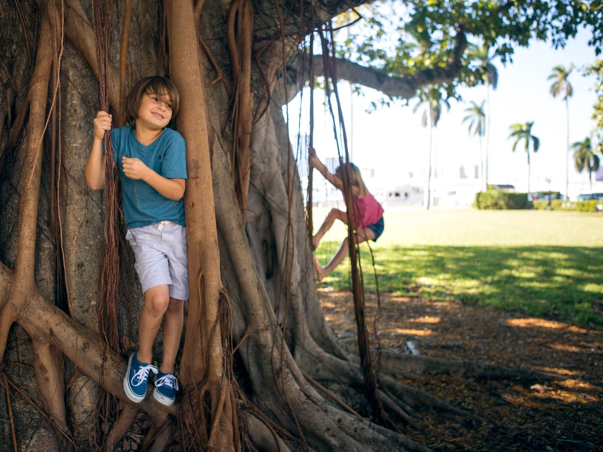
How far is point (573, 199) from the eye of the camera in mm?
48056

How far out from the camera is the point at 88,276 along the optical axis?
8.70ft

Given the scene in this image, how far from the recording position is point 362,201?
4851 mm

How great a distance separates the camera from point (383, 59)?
742 cm

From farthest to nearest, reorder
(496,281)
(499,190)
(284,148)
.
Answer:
1. (499,190)
2. (496,281)
3. (284,148)

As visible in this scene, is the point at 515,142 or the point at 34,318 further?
the point at 515,142

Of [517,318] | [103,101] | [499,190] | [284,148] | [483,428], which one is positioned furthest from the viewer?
[499,190]

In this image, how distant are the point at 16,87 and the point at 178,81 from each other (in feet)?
3.13

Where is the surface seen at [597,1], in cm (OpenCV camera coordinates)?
(317, -241, 541)

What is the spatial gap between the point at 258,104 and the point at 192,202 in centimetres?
131

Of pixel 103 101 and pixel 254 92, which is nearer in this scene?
pixel 103 101

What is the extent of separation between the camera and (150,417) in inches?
104

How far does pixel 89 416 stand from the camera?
2.56 metres

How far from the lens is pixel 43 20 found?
103 inches

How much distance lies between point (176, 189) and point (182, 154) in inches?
7.1

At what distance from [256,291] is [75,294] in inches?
39.6

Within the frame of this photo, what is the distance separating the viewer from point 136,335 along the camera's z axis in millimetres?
2805

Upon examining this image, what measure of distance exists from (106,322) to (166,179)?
85 cm

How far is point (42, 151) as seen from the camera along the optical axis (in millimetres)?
2686

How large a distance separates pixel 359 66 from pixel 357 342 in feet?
11.8

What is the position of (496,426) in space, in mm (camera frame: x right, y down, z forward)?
(1377, 1417, 3552)

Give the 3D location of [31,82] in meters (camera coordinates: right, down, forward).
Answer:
(-1.45, -0.77, 2.62)

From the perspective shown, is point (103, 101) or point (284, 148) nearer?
point (103, 101)
